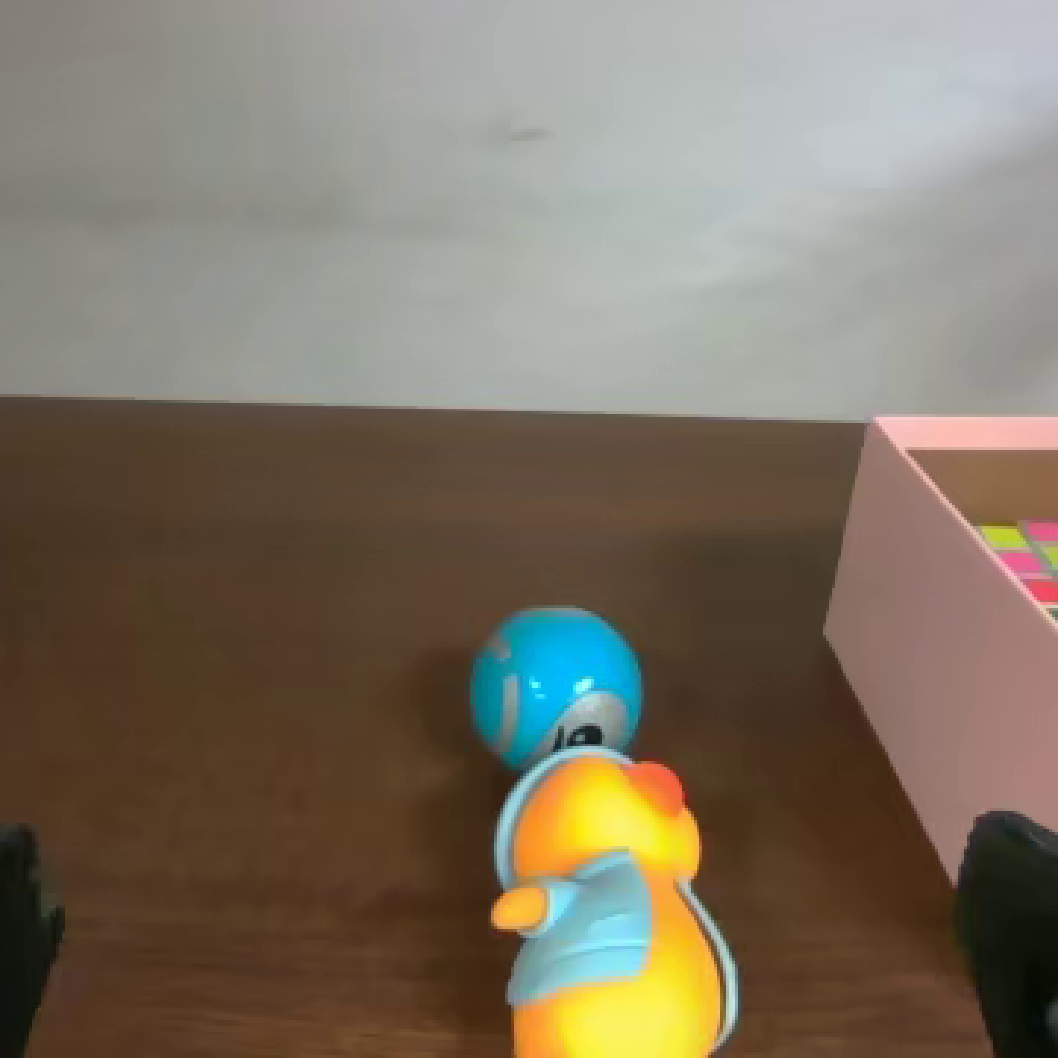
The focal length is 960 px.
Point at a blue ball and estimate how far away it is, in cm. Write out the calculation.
Location: (553, 671)
Endpoints: (472, 699), (640, 667)
Size in pixels = sqrt((640 - 472)**2 + (699 - 667)**2) = 171 px
Real size ~ 5.8 cm
Distance = focal length * real size / size in pixels = 960 * 5.8 / 171 = 32.6 cm
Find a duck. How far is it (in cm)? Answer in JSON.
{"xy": [624, 980], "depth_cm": 22.1}
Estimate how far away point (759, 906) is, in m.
0.297
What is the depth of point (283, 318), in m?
0.617
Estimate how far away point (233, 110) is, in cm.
55.6
